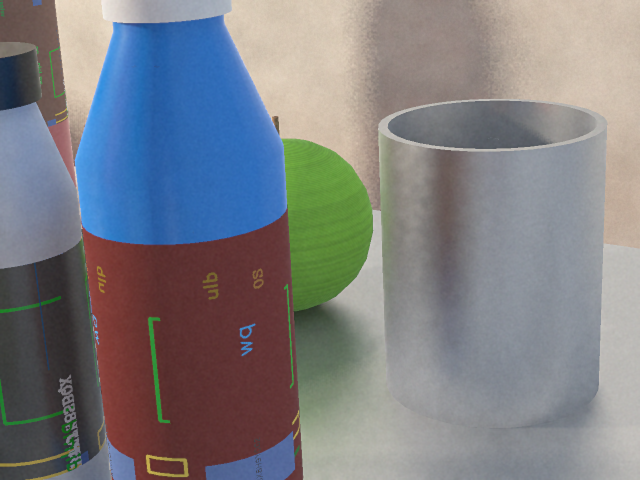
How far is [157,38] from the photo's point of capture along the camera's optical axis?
0.865 feet

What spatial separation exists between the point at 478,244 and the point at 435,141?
6.6cm

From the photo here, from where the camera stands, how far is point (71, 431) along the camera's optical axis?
321 mm

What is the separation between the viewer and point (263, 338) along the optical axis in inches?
11.13

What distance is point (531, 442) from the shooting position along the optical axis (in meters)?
0.357

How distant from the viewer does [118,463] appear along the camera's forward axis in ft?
0.972

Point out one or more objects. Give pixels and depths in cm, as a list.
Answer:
- mug [493, 259]: 34.9 cm

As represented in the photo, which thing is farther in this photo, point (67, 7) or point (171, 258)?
point (67, 7)

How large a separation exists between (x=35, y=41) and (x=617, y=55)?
1.028 feet

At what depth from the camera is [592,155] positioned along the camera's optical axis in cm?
35.1

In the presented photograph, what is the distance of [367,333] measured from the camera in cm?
44.2

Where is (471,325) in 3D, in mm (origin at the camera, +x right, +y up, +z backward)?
(46, -26, -357)

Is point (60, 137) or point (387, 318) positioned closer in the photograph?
point (387, 318)

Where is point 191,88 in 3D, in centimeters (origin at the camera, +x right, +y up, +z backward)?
(-2.9, 3.4, -26.4)

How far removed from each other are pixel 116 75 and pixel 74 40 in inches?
24.80

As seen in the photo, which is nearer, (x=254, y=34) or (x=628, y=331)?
(x=628, y=331)

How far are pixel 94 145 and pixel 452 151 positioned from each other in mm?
115

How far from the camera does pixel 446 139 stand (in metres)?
0.405
